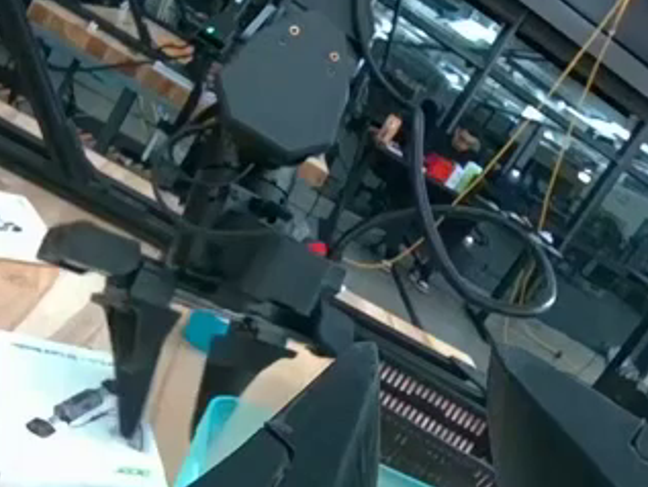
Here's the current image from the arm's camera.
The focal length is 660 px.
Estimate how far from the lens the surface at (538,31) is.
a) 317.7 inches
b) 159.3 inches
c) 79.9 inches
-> b
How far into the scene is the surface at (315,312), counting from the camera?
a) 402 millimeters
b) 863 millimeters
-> a
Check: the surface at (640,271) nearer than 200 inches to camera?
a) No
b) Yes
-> b
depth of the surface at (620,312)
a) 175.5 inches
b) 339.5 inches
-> a
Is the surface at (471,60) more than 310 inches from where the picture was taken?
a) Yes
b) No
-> b
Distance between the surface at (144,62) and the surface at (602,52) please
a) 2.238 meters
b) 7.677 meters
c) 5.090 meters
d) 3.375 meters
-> d
